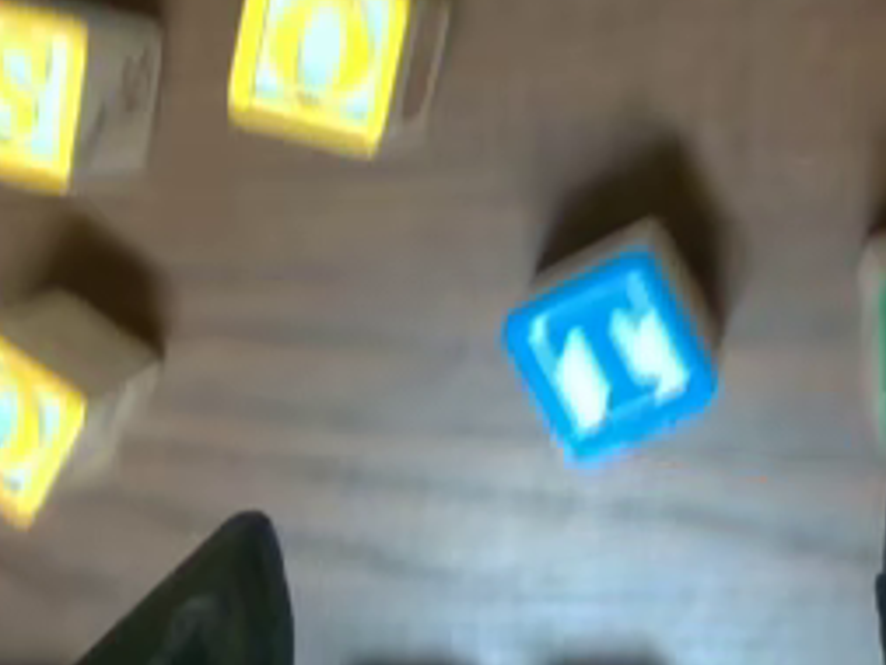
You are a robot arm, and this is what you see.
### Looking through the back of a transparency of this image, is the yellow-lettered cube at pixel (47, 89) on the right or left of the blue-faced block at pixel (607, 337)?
right

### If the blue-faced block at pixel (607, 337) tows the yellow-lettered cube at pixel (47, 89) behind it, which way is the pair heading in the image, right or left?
right

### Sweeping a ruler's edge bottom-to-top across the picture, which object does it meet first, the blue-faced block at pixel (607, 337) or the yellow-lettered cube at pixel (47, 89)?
the blue-faced block

